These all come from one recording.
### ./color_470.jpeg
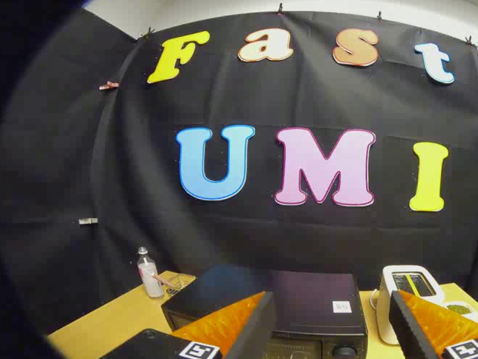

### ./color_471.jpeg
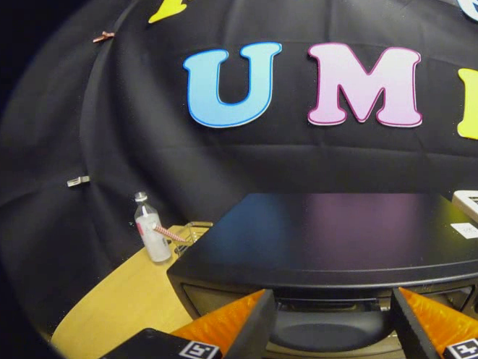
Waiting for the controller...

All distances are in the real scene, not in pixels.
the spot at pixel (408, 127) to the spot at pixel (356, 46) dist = 341 mm
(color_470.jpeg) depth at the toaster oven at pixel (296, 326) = 252 mm
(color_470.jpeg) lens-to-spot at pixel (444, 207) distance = 627 mm
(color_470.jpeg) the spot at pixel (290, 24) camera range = 876 mm
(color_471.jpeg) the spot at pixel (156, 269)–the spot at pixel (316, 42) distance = 827 mm
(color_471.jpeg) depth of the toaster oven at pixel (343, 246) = 183 mm
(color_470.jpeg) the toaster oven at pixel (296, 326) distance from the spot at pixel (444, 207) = 792 mm
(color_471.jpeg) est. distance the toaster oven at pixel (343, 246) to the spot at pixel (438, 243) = 92 mm
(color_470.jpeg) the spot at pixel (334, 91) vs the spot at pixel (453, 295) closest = the spot at pixel (453, 295)
